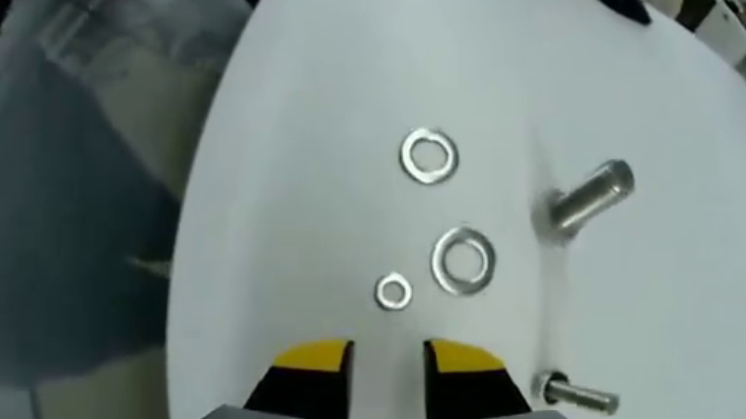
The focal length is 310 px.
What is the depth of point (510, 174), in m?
0.17
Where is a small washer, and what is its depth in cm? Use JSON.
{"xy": [435, 137], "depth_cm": 18.3}
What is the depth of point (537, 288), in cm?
15.2
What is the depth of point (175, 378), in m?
0.13
